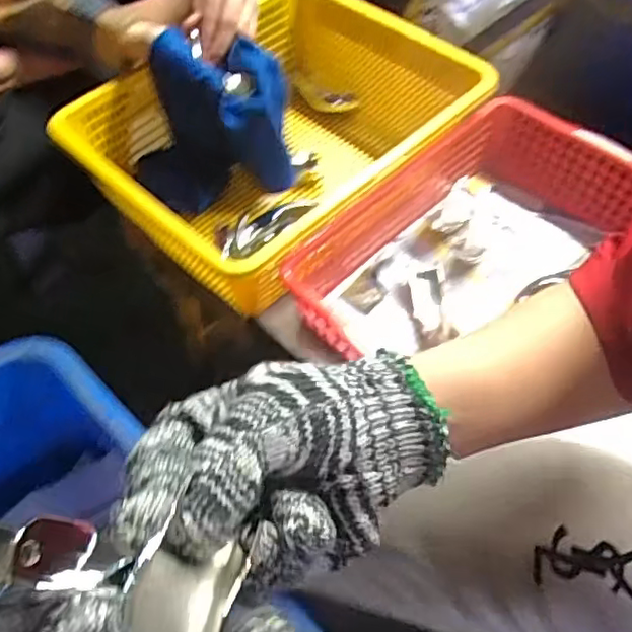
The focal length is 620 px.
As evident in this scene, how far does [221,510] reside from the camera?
0.675 feet

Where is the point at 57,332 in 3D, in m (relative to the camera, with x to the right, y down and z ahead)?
(-0.562, 0.037, 1.312)

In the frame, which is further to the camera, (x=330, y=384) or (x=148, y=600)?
(x=330, y=384)

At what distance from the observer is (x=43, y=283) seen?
4.138 ft

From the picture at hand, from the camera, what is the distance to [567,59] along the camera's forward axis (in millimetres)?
1442

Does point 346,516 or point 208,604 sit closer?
point 208,604

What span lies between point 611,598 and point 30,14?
724 millimetres

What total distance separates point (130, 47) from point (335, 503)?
0.565m

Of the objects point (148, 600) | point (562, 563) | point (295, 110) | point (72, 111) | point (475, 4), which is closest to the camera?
point (148, 600)

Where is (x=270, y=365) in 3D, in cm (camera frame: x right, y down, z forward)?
(-2.0, 2.2, 26.9)

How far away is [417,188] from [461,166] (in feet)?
0.262

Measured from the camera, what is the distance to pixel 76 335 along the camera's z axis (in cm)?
132.4

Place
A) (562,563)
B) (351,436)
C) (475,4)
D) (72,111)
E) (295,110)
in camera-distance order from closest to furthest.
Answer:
(351,436), (562,563), (72,111), (295,110), (475,4)

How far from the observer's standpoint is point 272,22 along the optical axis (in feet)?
2.539

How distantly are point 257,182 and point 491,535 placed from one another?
493 millimetres

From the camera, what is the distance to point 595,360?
309 millimetres

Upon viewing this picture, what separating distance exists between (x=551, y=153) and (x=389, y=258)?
0.217 meters

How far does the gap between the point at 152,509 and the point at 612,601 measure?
0.987 ft

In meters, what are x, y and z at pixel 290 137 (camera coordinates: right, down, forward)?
(-0.035, -0.228, 0.802)

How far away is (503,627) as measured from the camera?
0.378 meters

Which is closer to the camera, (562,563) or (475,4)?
(562,563)

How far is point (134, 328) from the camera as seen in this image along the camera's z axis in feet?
4.388

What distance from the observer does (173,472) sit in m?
0.231
